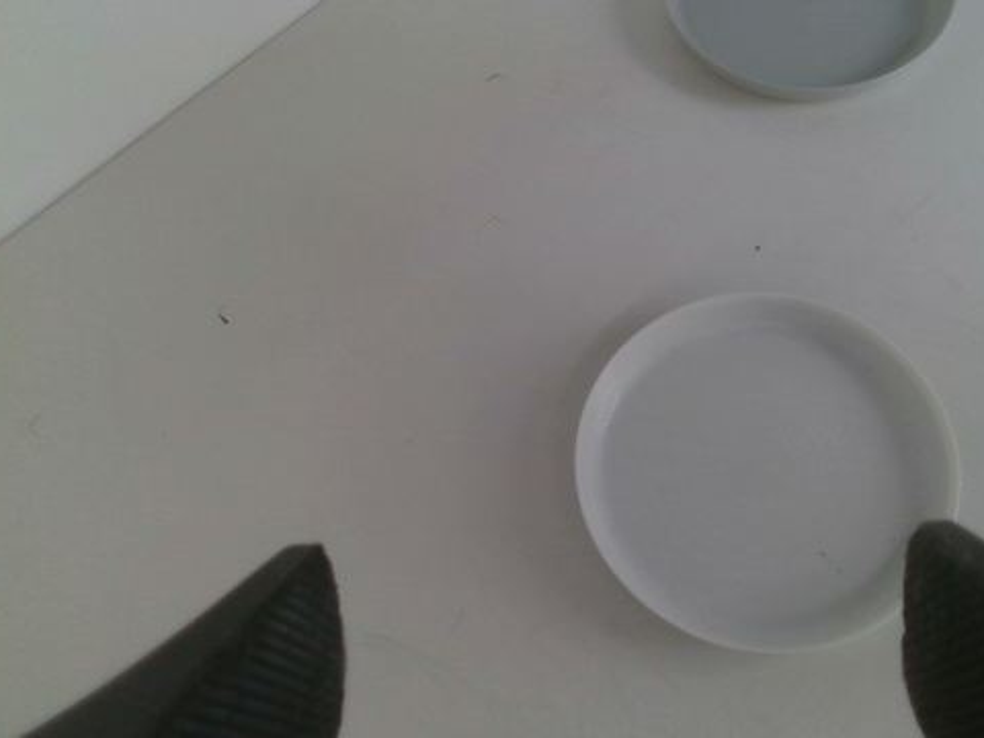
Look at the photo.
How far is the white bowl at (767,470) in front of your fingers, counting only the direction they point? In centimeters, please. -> Around 31.1 centimeters.
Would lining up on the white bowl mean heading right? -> Yes.
